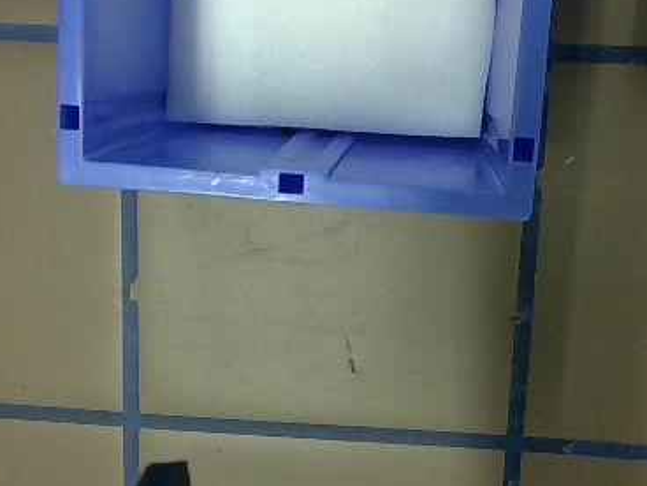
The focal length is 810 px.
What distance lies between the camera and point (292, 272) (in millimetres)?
495

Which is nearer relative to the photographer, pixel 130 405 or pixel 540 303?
pixel 540 303

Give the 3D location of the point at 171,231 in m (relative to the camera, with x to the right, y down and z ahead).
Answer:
(-0.092, -0.007, 0.499)

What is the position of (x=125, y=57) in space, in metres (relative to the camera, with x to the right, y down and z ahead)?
(-0.094, -0.088, 0.387)

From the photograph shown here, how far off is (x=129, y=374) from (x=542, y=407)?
10.12 inches

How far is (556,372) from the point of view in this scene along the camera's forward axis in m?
0.489

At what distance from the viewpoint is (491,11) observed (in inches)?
16.32

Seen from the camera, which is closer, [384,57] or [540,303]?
[384,57]

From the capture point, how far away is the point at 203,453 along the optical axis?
533mm

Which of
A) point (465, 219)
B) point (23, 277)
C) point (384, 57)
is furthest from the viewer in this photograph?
point (23, 277)

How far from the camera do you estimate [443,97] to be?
0.429m

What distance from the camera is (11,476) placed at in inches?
21.85

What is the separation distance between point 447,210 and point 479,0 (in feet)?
0.466

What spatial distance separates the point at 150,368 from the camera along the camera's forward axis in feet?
1.716

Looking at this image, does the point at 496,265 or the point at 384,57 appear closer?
the point at 384,57

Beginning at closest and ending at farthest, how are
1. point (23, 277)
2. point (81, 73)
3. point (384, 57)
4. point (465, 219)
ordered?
point (81, 73), point (384, 57), point (465, 219), point (23, 277)

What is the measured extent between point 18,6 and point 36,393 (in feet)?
0.790

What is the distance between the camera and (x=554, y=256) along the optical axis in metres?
0.472

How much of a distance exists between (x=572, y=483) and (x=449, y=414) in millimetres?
88

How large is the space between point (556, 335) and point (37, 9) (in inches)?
14.20

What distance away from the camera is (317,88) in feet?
1.430

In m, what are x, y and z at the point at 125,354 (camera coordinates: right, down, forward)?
(-0.123, 0.069, 0.523)

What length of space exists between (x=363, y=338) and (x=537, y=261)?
0.115m
